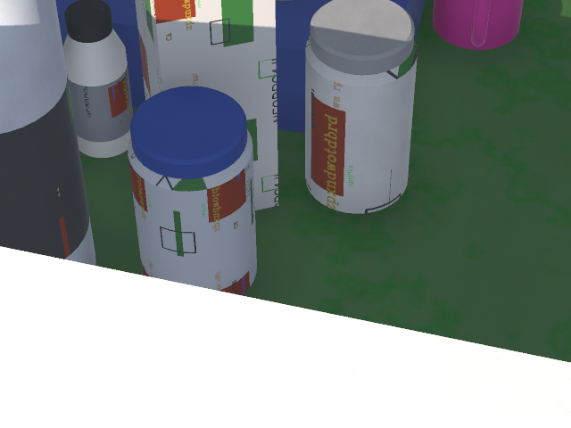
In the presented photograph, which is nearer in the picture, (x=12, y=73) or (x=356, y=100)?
(x=12, y=73)

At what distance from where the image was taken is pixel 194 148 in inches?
30.97

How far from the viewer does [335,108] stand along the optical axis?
863 millimetres

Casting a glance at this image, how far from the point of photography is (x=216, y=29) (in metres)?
0.82

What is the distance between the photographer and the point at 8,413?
401mm

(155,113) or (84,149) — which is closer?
(155,113)

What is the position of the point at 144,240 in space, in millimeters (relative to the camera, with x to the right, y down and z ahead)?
(-85, 16, 844)

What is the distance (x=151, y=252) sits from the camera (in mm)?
844

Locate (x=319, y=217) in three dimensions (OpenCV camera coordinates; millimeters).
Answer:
(23, 2, 931)

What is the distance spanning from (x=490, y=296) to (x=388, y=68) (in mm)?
160

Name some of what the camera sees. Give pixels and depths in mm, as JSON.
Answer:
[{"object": "bottle", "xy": [97, 79], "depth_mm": 922}]

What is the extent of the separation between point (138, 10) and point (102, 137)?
121 millimetres

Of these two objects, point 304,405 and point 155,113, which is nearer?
point 304,405

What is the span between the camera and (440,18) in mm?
1052

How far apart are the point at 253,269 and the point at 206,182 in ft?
0.34

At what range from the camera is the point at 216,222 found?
81.4cm

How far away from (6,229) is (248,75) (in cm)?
17.2

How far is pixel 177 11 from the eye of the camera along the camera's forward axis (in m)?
0.80
